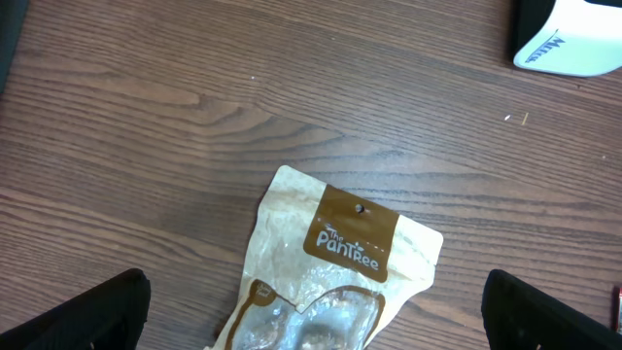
What's the distance between the gripper's fingertips and the beige pouch? Use a full sentence.
=> Measured at the fingertips, my distance to the beige pouch is 16 centimetres.
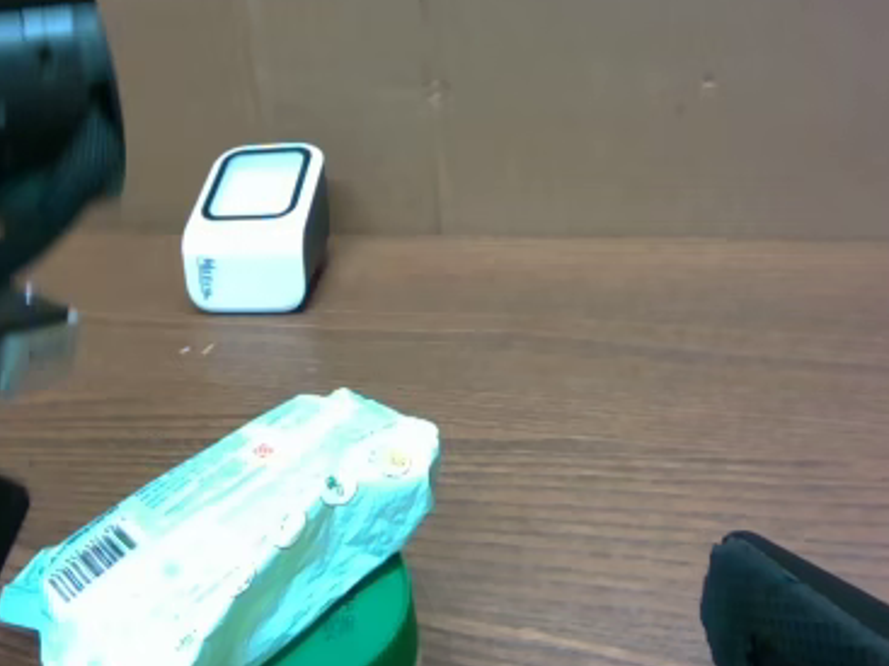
What's the distance between the gripper's fingertips and the printed barcode? Use a full sentence.
=> Measured at the fingertips, my distance to the printed barcode is 12 centimetres.
